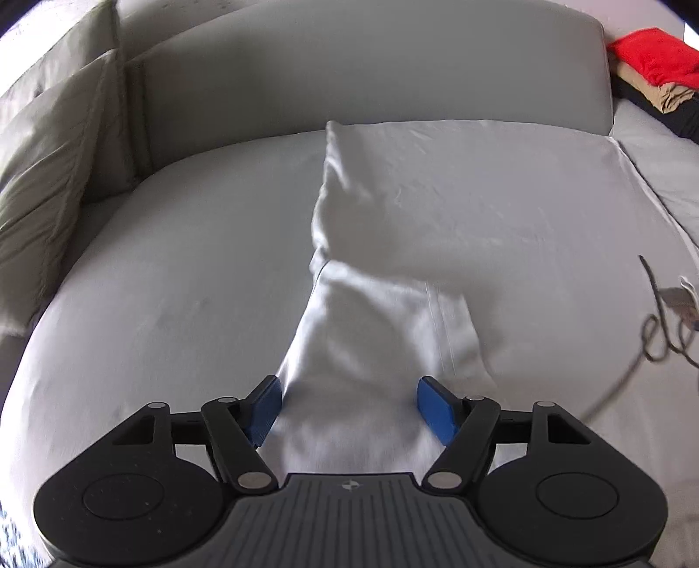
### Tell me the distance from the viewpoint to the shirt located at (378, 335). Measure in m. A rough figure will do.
0.16

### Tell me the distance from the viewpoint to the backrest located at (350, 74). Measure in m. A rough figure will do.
0.40

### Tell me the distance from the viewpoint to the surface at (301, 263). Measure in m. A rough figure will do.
0.21

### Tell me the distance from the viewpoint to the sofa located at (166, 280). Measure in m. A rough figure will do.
0.23

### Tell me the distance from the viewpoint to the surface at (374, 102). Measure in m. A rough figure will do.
0.42

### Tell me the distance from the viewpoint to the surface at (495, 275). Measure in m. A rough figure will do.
0.18

